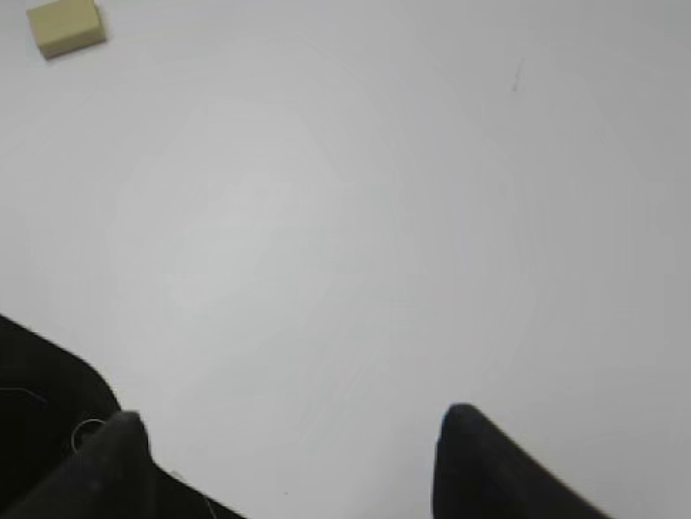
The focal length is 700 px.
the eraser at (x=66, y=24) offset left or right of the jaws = Left: 4 in
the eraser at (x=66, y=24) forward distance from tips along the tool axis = 10 in
